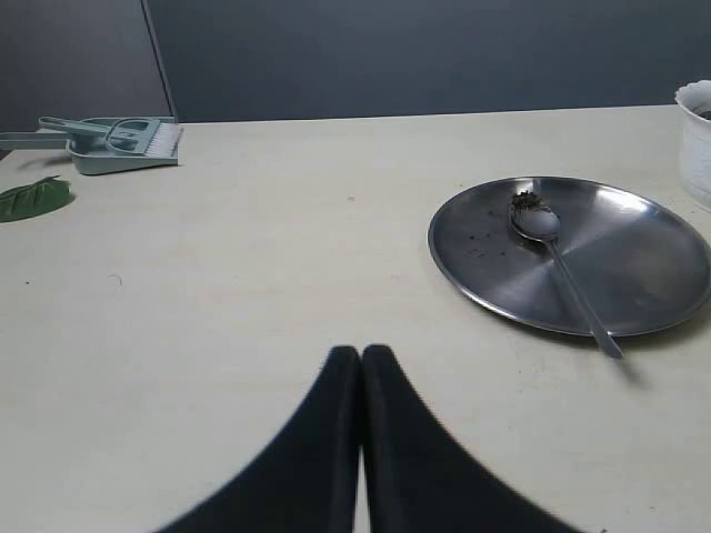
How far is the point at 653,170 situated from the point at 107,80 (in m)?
0.901

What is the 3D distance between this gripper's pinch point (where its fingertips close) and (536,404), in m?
0.231

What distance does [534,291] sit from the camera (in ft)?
1.287

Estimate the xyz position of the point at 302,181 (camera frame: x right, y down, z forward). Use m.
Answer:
(-0.051, -0.060, 0.549)

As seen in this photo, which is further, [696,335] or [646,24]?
[646,24]

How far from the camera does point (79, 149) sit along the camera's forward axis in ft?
1.946

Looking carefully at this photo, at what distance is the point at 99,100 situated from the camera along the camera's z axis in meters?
1.024

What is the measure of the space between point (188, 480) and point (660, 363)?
0.928ft

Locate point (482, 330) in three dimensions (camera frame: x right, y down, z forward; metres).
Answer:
(0.087, 0.060, 0.367)

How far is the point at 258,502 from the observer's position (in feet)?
0.207

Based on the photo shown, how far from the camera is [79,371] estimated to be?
35.6 cm

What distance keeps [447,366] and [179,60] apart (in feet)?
2.744

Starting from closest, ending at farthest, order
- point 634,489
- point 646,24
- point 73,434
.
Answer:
point 634,489 → point 73,434 → point 646,24

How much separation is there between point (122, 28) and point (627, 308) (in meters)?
0.913

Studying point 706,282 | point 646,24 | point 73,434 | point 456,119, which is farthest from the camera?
point 646,24

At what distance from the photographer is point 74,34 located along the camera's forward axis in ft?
3.134

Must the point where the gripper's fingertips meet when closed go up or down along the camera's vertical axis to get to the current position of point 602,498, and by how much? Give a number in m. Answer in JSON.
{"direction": "down", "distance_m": 0.094}

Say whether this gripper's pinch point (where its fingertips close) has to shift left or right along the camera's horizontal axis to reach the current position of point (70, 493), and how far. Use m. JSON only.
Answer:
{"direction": "left", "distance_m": 0.148}

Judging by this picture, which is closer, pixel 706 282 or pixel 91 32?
pixel 706 282

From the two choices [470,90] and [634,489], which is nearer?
[634,489]

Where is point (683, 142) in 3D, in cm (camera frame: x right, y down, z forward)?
(27.8, -8.3, 46.5)

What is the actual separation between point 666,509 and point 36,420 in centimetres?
34.3

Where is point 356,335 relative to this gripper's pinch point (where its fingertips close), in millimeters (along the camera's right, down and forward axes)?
(0, 32, 250)

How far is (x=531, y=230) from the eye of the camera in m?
0.437

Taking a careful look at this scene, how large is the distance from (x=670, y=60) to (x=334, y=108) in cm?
56.6

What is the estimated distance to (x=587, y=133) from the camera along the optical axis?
1.982 ft

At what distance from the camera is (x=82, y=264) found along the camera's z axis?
0.452 meters
